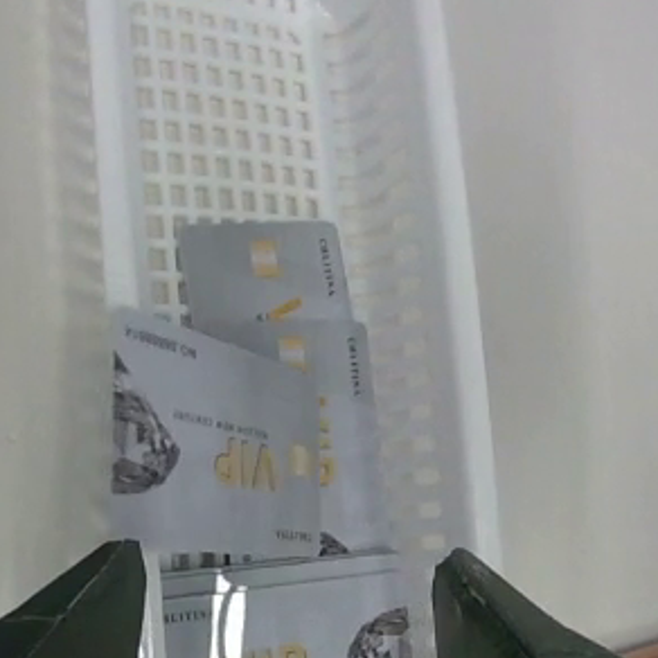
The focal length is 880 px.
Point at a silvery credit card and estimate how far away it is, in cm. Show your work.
Position in the image: (217, 467)
Endpoints: (214, 549), (219, 342)
Size in pixels = √((219 − 214)² + (549 − 342)²) = 207 px
Physical size ≈ 5.8 cm
Distance from the camera = focal length × physical size ÷ size in pixels = 880 × 5.8 ÷ 207 = 24.7 cm
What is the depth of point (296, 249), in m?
0.265
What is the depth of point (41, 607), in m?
0.111
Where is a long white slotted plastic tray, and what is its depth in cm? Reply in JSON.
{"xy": [273, 73], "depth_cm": 27.1}
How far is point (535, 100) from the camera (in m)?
0.325
